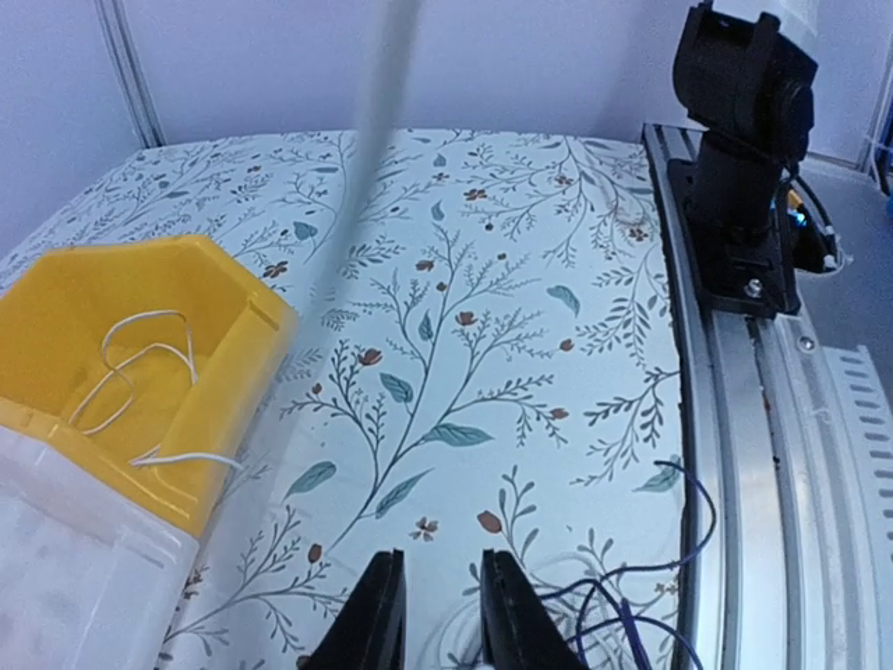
So is the yellow bin located at (60, 310) left of the fingers, or right of them?

Left.

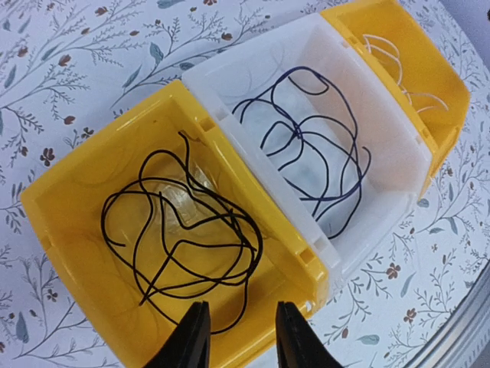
So is the yellow bin located at (63, 202) left of the fingers, or right of them?

Left.

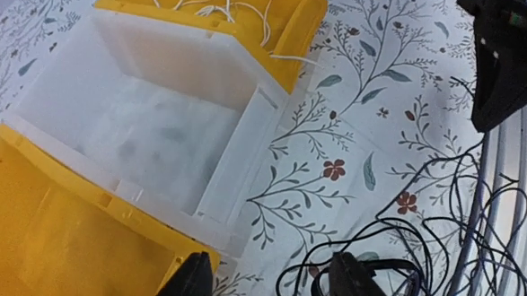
So is the translucent white plastic bin located at (160, 110) left of the fingers, or right of them?

Left.

